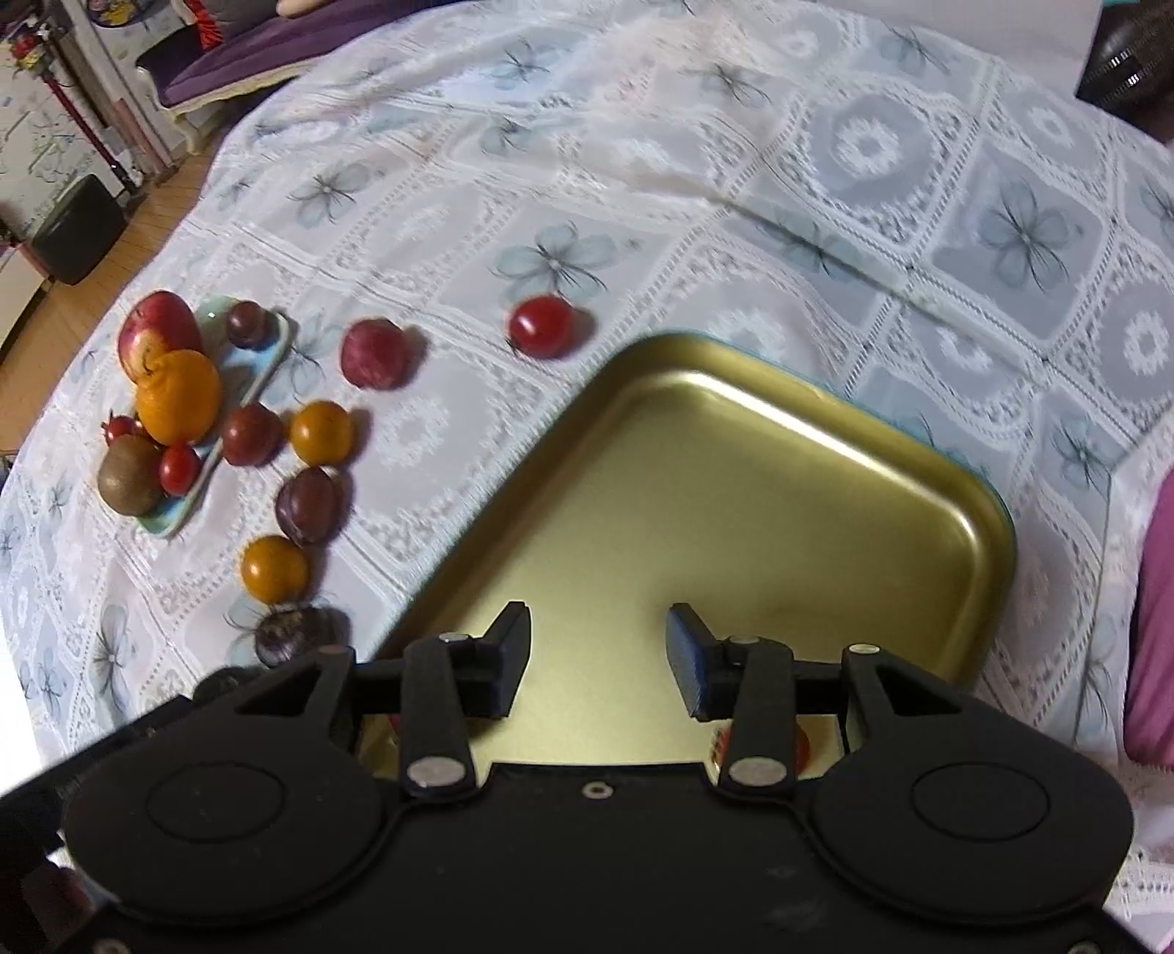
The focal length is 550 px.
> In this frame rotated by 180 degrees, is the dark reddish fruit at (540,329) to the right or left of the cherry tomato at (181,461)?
left
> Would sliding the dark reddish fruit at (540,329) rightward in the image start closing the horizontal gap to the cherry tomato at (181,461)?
no
